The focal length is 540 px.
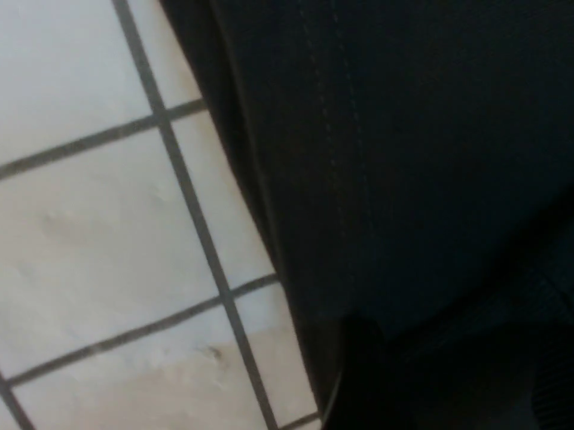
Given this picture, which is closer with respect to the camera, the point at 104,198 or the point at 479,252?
the point at 104,198

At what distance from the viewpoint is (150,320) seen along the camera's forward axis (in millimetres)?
112

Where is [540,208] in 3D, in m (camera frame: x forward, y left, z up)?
(0.130, -0.059, 0.002)

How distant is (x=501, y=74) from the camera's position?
0.12 m

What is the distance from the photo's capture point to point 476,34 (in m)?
0.11

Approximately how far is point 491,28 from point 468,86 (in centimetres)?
1.2

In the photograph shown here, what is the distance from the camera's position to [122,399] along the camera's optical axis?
0.12m

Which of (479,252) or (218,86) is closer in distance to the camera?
(218,86)

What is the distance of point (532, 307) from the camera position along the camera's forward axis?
0.425 ft

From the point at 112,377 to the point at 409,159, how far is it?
79mm

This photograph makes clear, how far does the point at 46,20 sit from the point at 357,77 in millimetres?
57

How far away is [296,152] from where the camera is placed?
10.8cm

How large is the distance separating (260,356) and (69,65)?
0.240ft

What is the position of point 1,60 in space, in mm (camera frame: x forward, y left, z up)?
(89, 48, 26)

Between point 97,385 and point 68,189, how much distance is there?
0.04 meters

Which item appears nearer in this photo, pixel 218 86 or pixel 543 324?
pixel 218 86

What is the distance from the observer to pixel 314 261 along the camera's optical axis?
11.5 cm

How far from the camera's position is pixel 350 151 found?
111 mm

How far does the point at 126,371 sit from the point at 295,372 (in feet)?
0.13

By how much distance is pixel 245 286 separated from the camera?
11.6 centimetres

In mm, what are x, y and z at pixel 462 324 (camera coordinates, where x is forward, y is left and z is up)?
(128, -41, -26)
